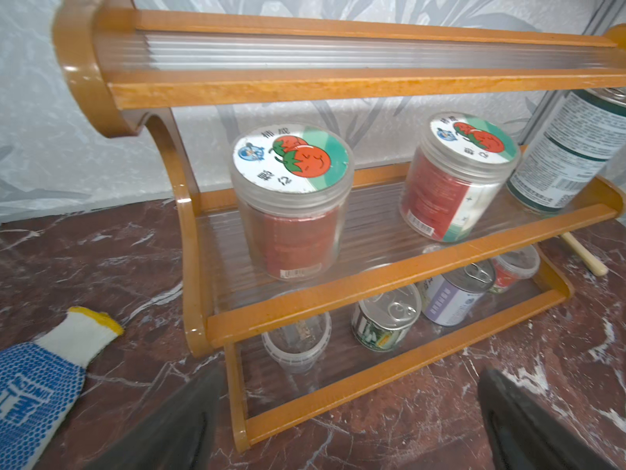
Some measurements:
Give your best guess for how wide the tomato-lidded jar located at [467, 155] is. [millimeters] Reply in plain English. Something like 75mm.
